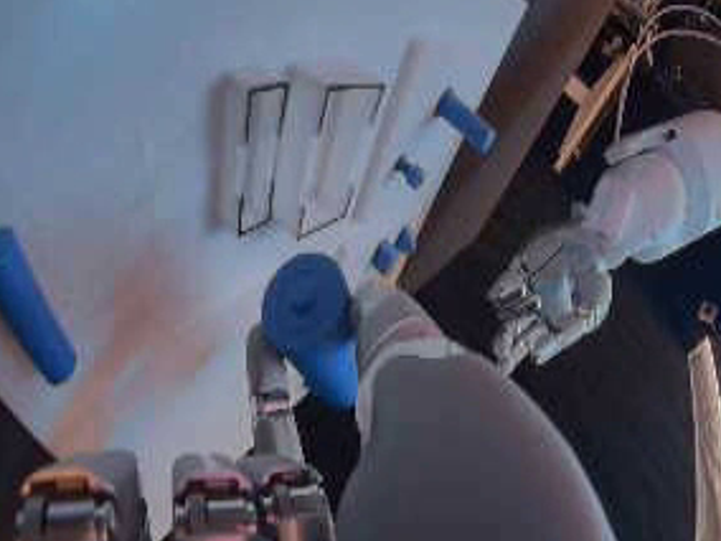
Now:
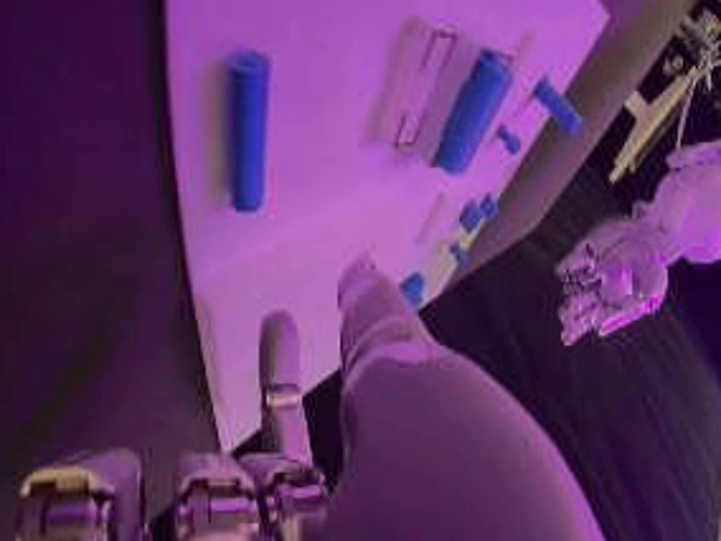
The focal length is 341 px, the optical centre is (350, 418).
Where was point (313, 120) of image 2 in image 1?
[119, 249]
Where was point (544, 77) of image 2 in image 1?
[448, 88]
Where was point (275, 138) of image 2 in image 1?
[75, 289]
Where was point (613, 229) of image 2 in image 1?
[549, 240]
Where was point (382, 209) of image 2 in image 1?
[258, 292]
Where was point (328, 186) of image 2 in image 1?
[171, 301]
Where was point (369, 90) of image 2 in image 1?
[187, 183]
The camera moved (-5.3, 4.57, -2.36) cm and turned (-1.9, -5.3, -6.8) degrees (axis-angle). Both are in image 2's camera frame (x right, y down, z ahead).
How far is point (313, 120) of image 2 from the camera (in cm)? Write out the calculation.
Match in image 1: (119, 249)
Lens distortion: too large to triangulate
Depth ≈ 13.3 cm
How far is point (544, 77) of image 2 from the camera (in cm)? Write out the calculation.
Match in image 1: (448, 88)
Lens distortion: too large to triangulate
Depth ≈ 20.4 cm
